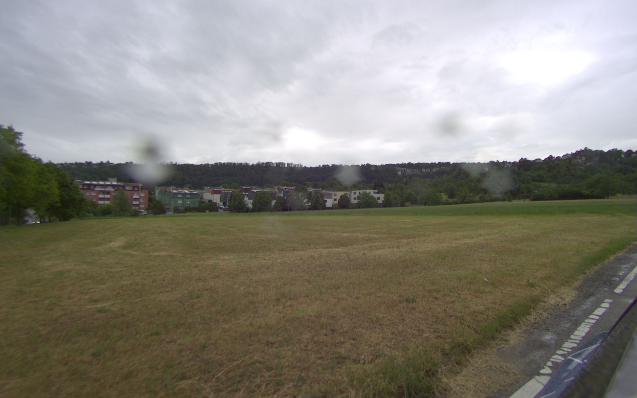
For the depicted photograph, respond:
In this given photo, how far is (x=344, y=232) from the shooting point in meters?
15.4

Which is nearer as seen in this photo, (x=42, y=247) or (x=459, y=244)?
(x=459, y=244)

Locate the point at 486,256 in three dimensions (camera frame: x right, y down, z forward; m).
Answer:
(4.43, 1.50, 8.45)

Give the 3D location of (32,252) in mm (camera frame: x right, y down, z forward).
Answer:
(-9145, 1782, 10669)

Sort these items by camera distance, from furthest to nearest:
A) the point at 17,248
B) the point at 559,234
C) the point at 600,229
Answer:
the point at 600,229 → the point at 559,234 → the point at 17,248

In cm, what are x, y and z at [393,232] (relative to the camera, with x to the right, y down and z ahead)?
(379, 169, 1574)

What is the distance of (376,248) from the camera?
9529mm

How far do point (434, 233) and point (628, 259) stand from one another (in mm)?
6438

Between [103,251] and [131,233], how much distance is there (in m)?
6.26

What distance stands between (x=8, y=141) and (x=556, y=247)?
38474 millimetres

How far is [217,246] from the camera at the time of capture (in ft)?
36.8

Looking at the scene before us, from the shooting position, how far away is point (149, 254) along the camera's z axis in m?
9.53

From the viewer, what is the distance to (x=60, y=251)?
427 inches

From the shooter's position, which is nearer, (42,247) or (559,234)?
(42,247)

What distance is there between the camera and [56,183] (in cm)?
4160

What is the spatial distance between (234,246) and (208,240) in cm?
234

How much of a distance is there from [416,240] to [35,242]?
1475 centimetres

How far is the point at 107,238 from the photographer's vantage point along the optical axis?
46.2ft

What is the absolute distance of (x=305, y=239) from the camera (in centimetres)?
1273

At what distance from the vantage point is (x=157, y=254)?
31.4ft

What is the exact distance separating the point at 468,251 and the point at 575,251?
9.76 ft

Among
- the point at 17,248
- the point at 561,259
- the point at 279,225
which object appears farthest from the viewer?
the point at 279,225

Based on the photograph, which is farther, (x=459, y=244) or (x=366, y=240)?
(x=366, y=240)
